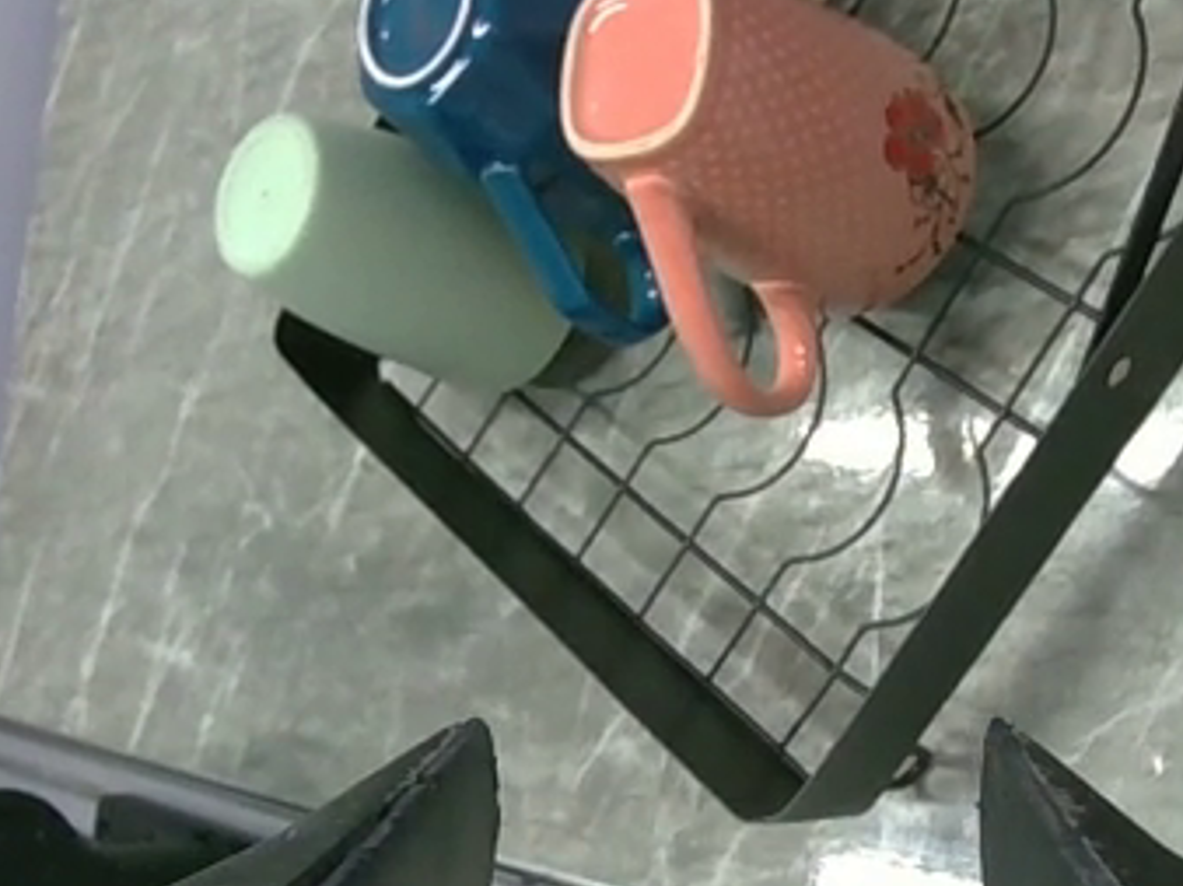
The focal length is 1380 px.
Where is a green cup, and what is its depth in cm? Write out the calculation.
Location: (383, 250)
Edge pixels: (226, 165), (564, 334)
Apparent size = √((564 − 226)² + (334 − 165)²) = 378 px
True size ≈ 11.9 cm
Depth = focal length × true size / apparent size = 1380 × 11.9 / 378 = 43.4 cm
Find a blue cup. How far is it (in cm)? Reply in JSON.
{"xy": [467, 5], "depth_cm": 36.5}
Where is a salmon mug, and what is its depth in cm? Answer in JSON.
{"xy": [778, 145], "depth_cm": 34.4}
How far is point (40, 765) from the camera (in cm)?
70.9
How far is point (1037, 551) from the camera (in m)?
0.375
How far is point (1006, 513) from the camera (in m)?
0.346
